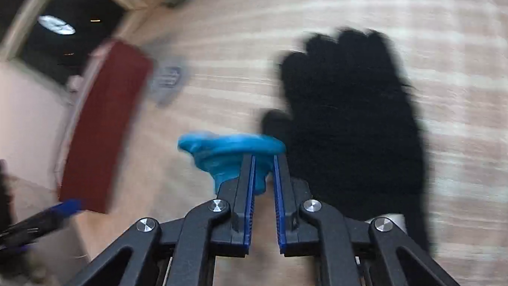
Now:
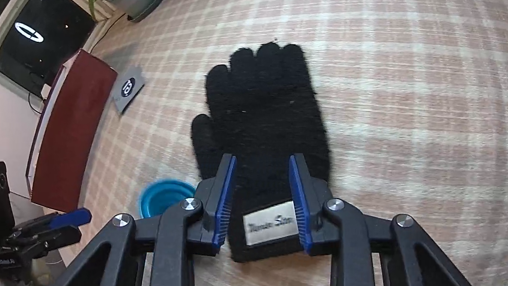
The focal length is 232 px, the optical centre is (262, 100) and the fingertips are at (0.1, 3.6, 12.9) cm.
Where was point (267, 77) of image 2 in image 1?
[350, 67]
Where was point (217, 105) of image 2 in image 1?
[297, 99]
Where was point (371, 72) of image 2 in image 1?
[460, 66]
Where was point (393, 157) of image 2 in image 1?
[488, 160]
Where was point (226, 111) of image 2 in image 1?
[307, 105]
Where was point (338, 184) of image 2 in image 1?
[435, 191]
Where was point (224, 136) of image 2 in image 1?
[303, 134]
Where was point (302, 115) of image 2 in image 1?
[394, 111]
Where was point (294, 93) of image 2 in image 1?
[384, 86]
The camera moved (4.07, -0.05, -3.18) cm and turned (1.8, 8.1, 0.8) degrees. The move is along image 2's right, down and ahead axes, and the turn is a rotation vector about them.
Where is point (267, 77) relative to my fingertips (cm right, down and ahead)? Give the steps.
Same point in image 1: (350, 67)
Lens distortion: too large to triangulate
Depth ≈ 20.3 cm
Right of the camera = (x - centre x) × depth / focal length = (267 - 262) × 20.3 / 232 = 0.4 cm
Down from the camera = (y - centre y) × depth / focal length = (77 - 100) × 20.3 / 232 = -2.0 cm
Offset = (right, down, depth) - fingertips = (0.4, -2.0, 20.3) - (0.1, 3.6, 12.9) = (0.3, -5.6, 7.4) cm
Is that point where the fingertips would close? no
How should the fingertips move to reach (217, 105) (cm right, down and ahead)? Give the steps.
Same point in image 1: (297, 99)
Lens distortion: small
Corrected for the turn = (297, 99) rotated by (-1.8, -8.1, -0.8) degrees = (264, 106)
Parallax in x = 264 - 217 = 47 px
Pixels from centre = 264 - 262 = 2 px
Depth = (focal length × move right - pixels from centre × move ahead) / parallax = (232 × 4.07 - 2 × (-3.18)) / 47 = (944.24 - (-6.36)) / 47 = 950.6 / 47 = 20.2 cm
Right of the camera = (x - centre x) × depth / focal length = (217 - 262) × 20.2 / 232 = -3.9 cm
Down from the camera = (y - centre y) × depth / focal length = (105 - 100) × 20.2 / 232 = 0.4 cm
Offset = (right, down, depth) - fingertips = (-3.9, 0.4, 20.2) - (0.1, 3.6, 12.9) = (-4.0, -3.2, 7.3) cm
Is that point where the fingertips would close? no
